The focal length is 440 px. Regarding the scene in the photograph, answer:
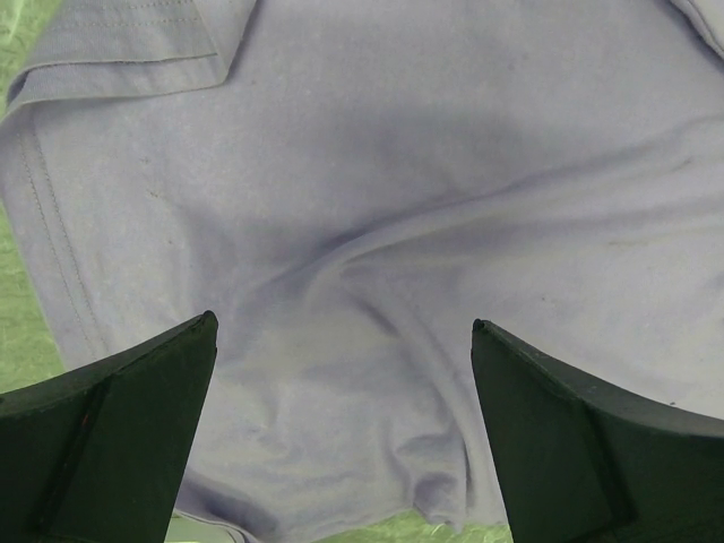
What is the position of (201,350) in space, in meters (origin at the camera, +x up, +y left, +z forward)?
(-0.023, 0.049, 0.136)

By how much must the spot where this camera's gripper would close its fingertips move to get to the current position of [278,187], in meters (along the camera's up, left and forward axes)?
(0.059, 0.033, 0.061)

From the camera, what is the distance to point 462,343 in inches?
10.00

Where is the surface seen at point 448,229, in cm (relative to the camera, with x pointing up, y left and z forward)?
(2.3, -4.5, 22.8)

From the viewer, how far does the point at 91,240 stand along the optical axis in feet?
0.684

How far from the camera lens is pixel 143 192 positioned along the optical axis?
0.204m

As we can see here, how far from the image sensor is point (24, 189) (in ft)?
0.647

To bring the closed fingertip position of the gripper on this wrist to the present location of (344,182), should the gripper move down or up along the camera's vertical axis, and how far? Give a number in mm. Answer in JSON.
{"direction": "up", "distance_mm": 62}

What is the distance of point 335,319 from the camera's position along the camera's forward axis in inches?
9.43

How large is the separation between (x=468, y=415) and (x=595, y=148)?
0.551 ft

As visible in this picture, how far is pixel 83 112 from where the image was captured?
18.9 cm

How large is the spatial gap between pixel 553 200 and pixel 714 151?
0.089 meters

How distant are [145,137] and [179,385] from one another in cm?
12.8

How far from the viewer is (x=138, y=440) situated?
9.8 cm

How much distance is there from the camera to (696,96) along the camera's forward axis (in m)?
0.219

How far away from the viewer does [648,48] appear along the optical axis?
0.208 metres

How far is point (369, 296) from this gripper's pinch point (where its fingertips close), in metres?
0.088

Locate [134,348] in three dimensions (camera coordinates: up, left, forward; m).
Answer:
(-0.019, 0.057, 0.110)

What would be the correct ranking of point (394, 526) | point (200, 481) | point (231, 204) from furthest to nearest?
point (394, 526) → point (200, 481) → point (231, 204)

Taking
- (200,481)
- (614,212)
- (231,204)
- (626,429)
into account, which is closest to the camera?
(626,429)

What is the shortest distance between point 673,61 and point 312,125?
17.6 centimetres

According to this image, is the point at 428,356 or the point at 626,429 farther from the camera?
the point at 428,356

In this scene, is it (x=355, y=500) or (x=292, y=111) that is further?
(x=355, y=500)

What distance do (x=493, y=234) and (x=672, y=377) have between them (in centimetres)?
16.4

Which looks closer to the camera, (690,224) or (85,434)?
(85,434)

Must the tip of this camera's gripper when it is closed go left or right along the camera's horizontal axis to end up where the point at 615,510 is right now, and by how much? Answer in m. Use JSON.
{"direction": "right", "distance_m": 0.044}

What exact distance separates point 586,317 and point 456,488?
14.1 centimetres
